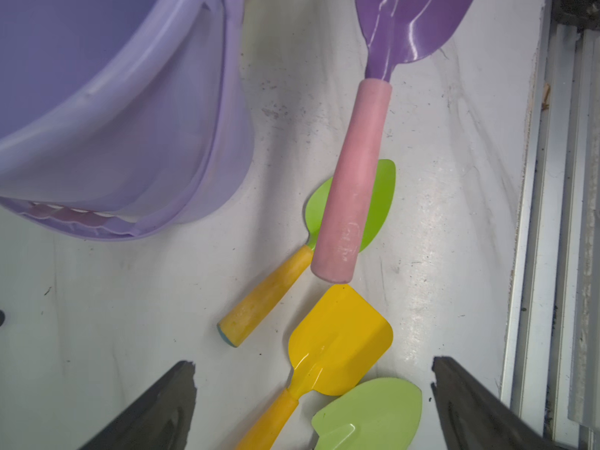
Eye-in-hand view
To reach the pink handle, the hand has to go right.
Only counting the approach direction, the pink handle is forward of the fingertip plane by 2.7 inches.
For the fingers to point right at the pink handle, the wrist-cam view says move up.
